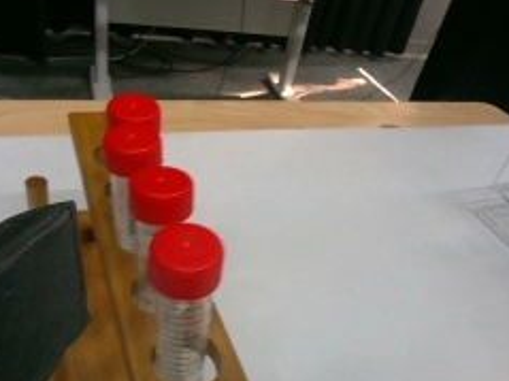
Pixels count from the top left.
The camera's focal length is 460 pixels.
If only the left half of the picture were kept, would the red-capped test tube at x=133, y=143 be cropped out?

no

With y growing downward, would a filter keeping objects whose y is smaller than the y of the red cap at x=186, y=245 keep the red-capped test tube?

yes

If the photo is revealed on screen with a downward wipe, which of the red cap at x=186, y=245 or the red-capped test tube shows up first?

the red-capped test tube

